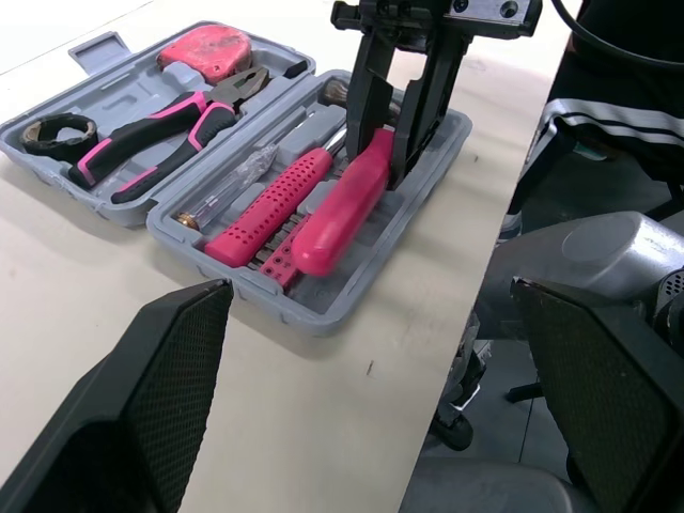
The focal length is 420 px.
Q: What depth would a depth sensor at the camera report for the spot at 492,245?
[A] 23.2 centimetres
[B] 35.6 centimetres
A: [A] 23.2 centimetres
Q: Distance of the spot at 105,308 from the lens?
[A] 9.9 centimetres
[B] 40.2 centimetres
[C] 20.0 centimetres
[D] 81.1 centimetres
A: [C] 20.0 centimetres
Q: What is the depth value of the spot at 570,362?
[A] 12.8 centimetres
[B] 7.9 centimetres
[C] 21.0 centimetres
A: [B] 7.9 centimetres
